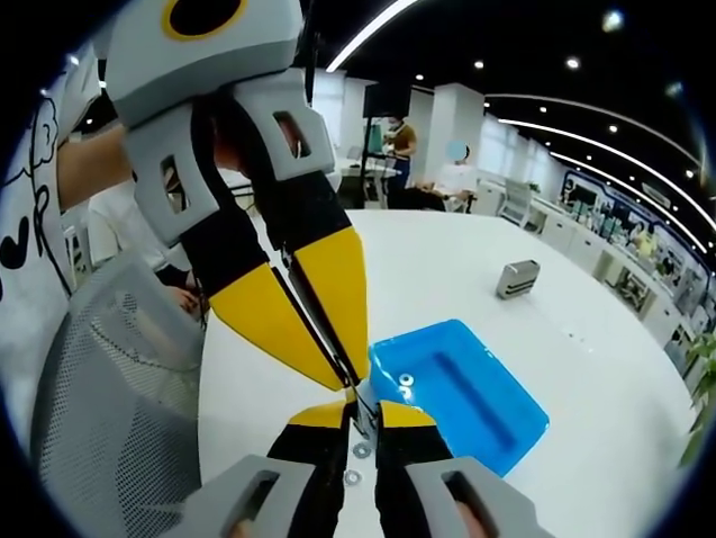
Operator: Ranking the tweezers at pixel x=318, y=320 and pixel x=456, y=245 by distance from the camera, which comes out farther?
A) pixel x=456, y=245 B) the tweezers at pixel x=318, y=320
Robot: A
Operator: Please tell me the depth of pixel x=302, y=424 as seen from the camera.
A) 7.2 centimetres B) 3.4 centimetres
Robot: A
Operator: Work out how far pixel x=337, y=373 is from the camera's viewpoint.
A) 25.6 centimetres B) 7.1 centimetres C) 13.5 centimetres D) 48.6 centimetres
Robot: B
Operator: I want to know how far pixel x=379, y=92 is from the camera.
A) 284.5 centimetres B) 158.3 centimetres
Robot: B
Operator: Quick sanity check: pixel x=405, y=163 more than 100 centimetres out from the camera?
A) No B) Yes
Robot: B
